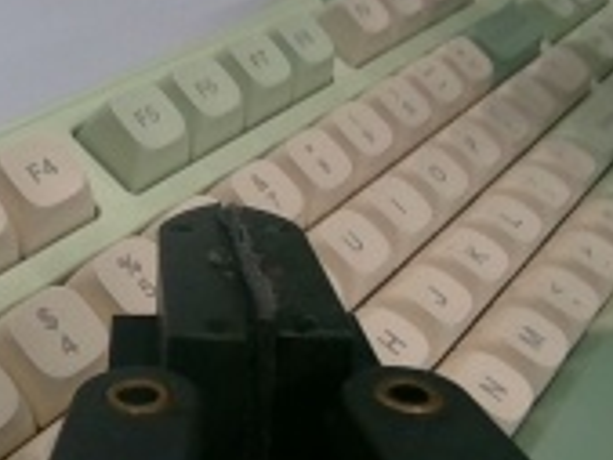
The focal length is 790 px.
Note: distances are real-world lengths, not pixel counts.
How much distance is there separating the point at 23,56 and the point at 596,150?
15.8cm

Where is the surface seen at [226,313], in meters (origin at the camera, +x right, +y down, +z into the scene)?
(-0.009, 0.009, 0.087)

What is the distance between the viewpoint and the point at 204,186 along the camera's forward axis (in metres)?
0.16

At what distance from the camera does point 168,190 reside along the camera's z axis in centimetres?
15.9

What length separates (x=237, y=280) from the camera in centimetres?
9.5

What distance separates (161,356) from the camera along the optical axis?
8.3 cm

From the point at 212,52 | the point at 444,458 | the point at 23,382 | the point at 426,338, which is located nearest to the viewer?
the point at 444,458

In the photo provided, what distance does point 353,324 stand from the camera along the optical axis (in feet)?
0.30

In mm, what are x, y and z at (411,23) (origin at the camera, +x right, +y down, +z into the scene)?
(28, -58, 234)

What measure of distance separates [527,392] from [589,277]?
45mm

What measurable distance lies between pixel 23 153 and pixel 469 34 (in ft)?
0.48

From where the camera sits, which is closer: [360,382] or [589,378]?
[360,382]

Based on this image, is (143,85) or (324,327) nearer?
(324,327)

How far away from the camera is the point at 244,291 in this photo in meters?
0.09

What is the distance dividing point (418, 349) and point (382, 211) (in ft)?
0.11

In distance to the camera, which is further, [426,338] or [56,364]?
[426,338]

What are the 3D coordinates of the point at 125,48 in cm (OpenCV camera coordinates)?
(-5.5, -5.5, 23.5)

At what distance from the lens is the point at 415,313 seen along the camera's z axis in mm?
162

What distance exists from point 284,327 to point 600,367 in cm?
11.4

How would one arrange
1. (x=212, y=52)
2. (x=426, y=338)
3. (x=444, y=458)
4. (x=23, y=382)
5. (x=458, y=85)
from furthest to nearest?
(x=458, y=85), (x=212, y=52), (x=426, y=338), (x=23, y=382), (x=444, y=458)

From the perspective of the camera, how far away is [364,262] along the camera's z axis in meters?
0.16

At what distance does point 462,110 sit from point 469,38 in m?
0.03

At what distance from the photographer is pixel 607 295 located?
193 millimetres
